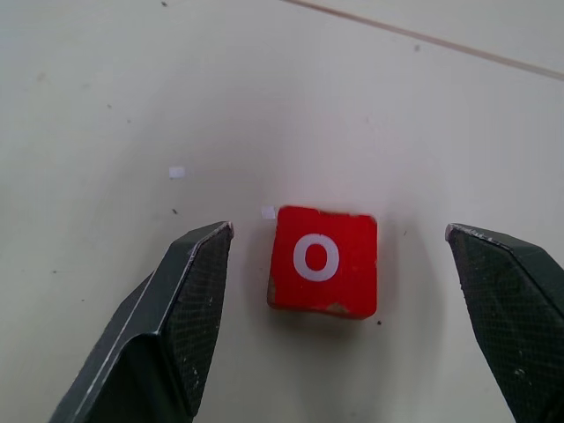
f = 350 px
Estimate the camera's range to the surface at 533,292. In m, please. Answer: 0.066 m
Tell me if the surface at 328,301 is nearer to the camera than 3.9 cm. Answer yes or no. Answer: No
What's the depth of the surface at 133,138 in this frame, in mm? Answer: 131 mm
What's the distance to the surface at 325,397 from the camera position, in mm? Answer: 97 mm
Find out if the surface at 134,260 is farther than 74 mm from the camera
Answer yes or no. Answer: Yes
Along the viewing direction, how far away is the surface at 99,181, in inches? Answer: 4.8 in
